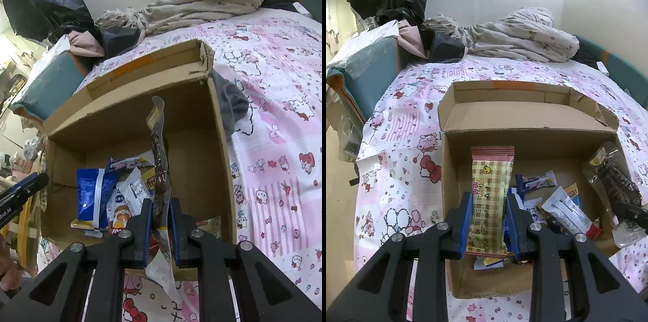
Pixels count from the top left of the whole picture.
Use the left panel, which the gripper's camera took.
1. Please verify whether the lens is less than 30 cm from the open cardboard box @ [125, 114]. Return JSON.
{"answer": true}
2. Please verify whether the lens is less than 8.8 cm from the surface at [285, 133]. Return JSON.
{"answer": false}
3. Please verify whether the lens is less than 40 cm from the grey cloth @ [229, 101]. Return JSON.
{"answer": true}
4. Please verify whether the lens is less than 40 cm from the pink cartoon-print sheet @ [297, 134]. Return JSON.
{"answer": true}
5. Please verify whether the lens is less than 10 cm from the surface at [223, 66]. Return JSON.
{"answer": false}
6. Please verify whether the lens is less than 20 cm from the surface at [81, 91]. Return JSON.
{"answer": false}
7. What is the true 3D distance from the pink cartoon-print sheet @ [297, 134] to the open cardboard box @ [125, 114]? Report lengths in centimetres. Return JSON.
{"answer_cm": 25.4}
